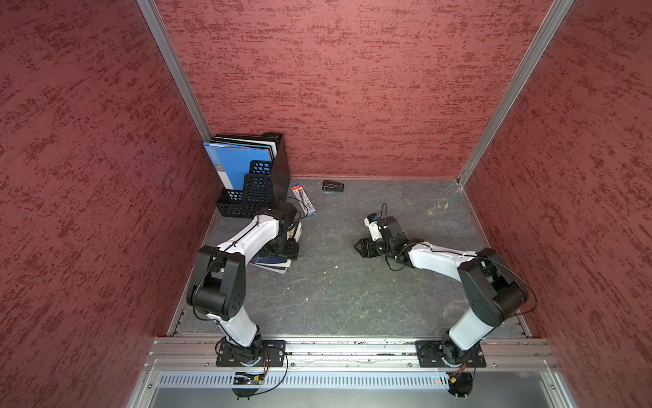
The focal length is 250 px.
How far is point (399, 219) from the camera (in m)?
1.091
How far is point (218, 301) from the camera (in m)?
0.468
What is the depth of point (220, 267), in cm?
51.1
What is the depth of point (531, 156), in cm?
83.9
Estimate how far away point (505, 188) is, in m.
0.964
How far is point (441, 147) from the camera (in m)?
1.118
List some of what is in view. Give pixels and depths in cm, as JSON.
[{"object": "dark folders in organizer", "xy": [237, 140], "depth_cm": 92.6}, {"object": "blue folder in organizer", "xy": [232, 163], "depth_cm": 94.0}, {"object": "black mesh file organizer", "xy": [268, 182], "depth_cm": 88.2}, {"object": "aluminium mounting rail", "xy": [325, 355], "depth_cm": 76.8}]
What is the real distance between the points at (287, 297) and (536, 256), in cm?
85.6
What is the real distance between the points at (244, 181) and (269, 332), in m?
0.524
